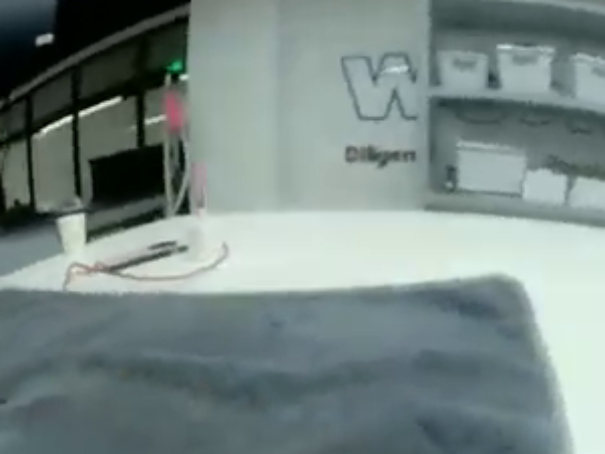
Camera-wise, the spot at pixel (324, 320) or the spot at pixel (405, 388), which is closer?
Answer: the spot at pixel (405, 388)
Depth to the spot at pixel (360, 177), please. In mm, please. No need to be exact. Don't use digits.
Answer: two thousand seven hundred eighty-eight millimetres
The spot at pixel (338, 105) — depth, in mm? No need to be exact. Don't use digits.
Answer: two thousand seven hundred sixty-nine millimetres
Now determine: the spot at pixel (523, 262) or the spot at pixel (85, 246), which is farther from the camera?
Answer: the spot at pixel (85, 246)
In three-dimensional space, how far apart are the spot at pixel (523, 262) and the spot at pixel (360, 177), in mm? No need to be exact. Don't use digits.
Answer: two thousand two hundred ninety-six millimetres
How far off is the spot at pixel (338, 105) from the spot at pixel (405, 388), in mm? No need to be exact. Don't use digits.
Answer: two thousand seven hundred twelve millimetres
